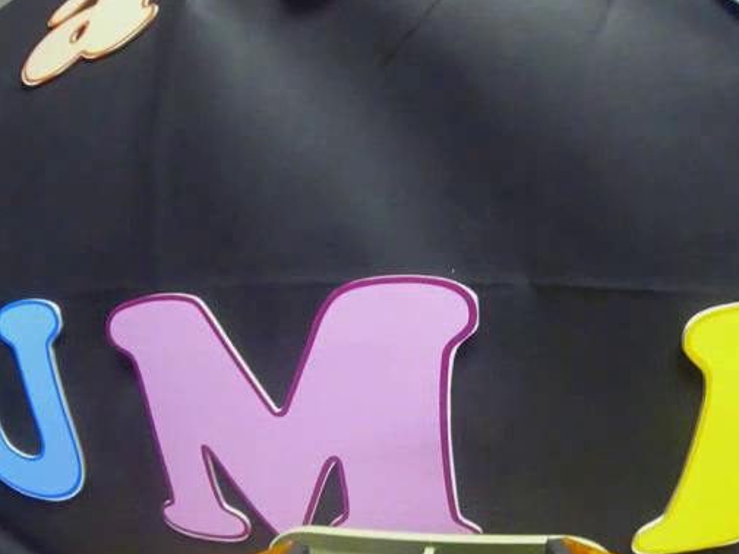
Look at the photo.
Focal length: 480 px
Query: Which of point 389,502 and point 38,358 is at the greater distance from the camera?
Result: point 38,358
Query: Which of point 572,478 and point 49,543 is at the greater distance from the camera?
Result: point 49,543
Query: Compute the norm of the vector from point 38,358 to point 666,453.
Result: 60.4 cm
Query: Checking: how far is point 653,262 from my camera right now?
Result: 29.1 cm
